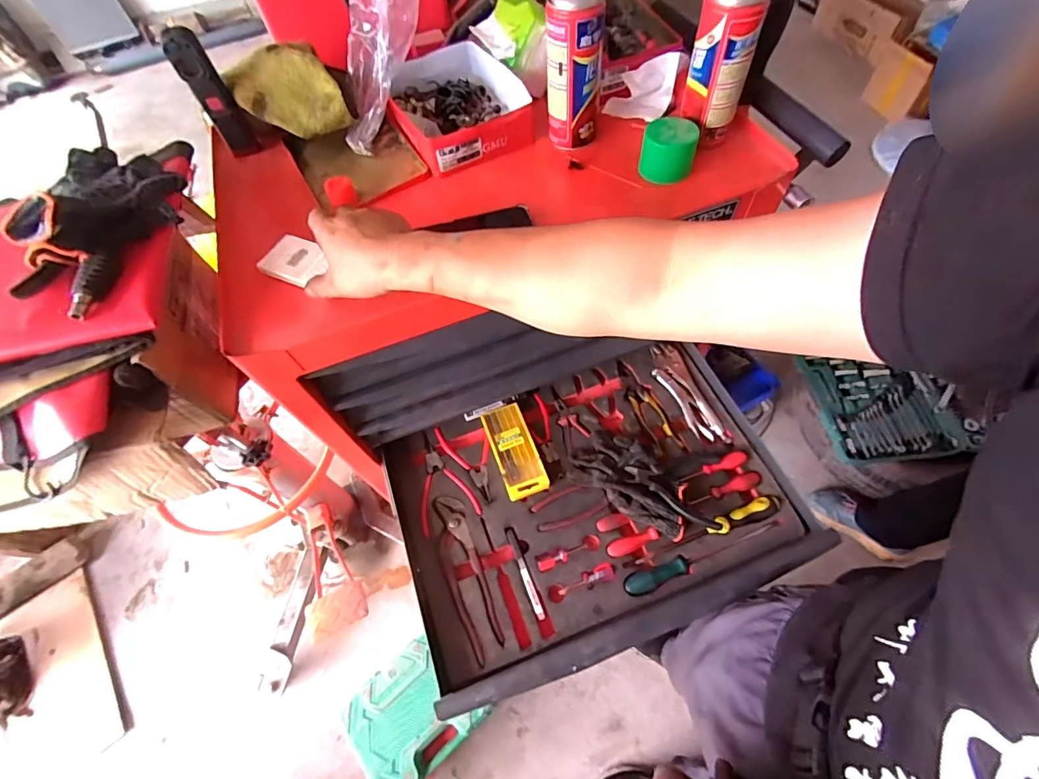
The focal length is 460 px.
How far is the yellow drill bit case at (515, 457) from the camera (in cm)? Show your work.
Opposite edges: (497, 407), (532, 495)
True size ≈ 15.6 cm
Size in the image = √((532 - 497)² + (495 - 407)²) = 95 px
Depth = focal length · true size / size in the image = 460 · 15.6 / 95 = 75.5 cm
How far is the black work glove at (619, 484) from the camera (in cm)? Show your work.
Opposite edges: (570, 451), (683, 530)
True size ≈ 21.4 cm
Size in the image = √((683 - 570)² + (530 - 451)²) = 138 px
Depth = focal length · true size / size in the image = 460 · 21.4 / 138 = 71.3 cm
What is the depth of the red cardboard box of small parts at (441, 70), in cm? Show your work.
Opposite edges: (398, 126), (522, 82)
True size ≈ 18.2 cm
Size in the image = √((522 - 398)² + (126 - 82)²) = 132 px
Depth = focal length · true size / size in the image = 460 · 18.2 / 132 = 63.4 cm
